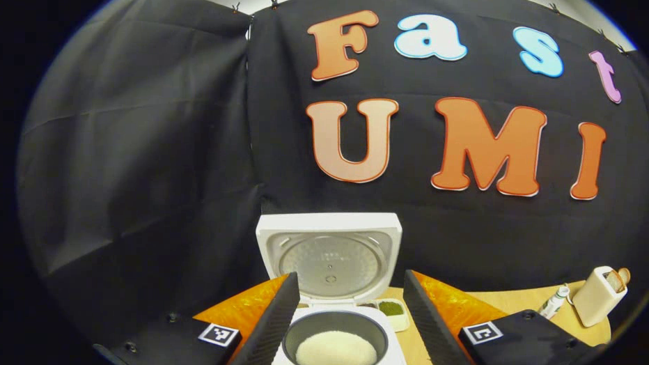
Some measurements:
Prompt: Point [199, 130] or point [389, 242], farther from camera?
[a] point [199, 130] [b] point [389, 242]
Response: a

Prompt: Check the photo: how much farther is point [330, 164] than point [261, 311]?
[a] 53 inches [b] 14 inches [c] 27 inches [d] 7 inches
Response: c

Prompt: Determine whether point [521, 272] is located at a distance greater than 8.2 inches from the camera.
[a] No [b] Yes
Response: b

